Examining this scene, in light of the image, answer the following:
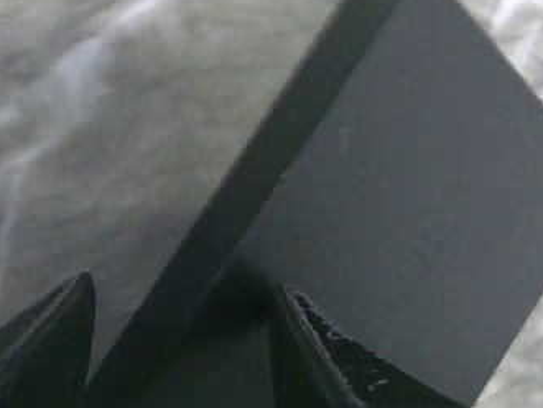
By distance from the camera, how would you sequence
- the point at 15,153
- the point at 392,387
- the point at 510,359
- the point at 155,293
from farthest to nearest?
the point at 510,359, the point at 155,293, the point at 15,153, the point at 392,387

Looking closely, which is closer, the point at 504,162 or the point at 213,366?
the point at 213,366

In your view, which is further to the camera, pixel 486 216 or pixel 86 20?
pixel 486 216

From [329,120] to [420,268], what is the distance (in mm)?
50

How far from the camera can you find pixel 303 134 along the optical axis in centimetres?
15.0

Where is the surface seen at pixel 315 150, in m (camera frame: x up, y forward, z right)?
(0.012, 0.149, 0.010)

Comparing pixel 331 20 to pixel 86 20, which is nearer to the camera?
pixel 86 20

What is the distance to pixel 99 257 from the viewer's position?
0.16 metres

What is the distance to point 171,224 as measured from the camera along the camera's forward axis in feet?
0.54

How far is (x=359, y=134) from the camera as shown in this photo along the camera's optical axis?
154 millimetres

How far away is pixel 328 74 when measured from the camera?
0.16 metres

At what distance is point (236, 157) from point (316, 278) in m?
0.04

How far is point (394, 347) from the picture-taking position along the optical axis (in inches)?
6.90

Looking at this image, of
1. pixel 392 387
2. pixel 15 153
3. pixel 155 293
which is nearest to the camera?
pixel 392 387

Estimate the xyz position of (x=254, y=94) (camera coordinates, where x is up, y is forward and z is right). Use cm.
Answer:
(2.8, 16.8, -0.5)

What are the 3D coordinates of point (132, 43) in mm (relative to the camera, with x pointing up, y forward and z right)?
(38, 149, -33)

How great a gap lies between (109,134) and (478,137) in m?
0.09

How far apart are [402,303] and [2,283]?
10.1cm

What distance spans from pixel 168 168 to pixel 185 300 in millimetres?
34

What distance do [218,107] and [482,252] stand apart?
0.273ft

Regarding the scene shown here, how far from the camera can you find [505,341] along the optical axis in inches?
7.73

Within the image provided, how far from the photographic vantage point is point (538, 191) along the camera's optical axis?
189 millimetres

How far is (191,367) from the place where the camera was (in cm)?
14.4
